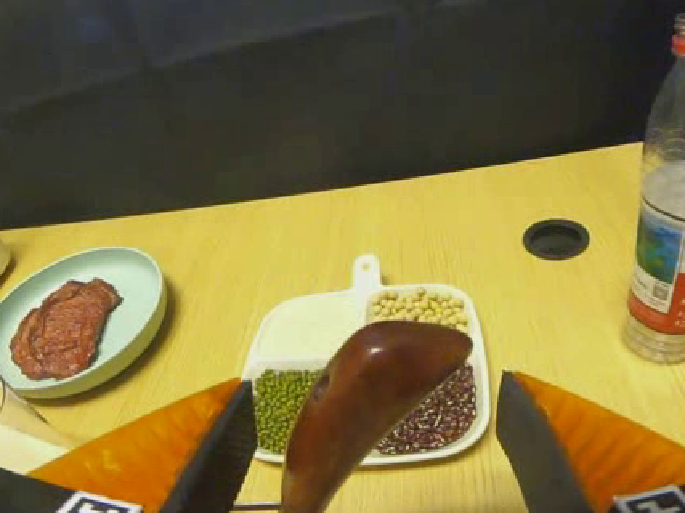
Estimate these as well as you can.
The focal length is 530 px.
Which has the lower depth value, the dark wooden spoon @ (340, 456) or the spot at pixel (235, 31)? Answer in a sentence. It's the dark wooden spoon @ (340, 456).
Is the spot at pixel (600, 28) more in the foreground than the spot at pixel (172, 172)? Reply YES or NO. YES.
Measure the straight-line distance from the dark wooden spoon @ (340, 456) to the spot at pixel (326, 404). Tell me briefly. Approximately 2.0 cm.
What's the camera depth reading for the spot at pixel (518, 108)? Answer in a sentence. I'd say 50.5 cm.
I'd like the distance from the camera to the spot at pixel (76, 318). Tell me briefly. Looks like 42.4 cm.
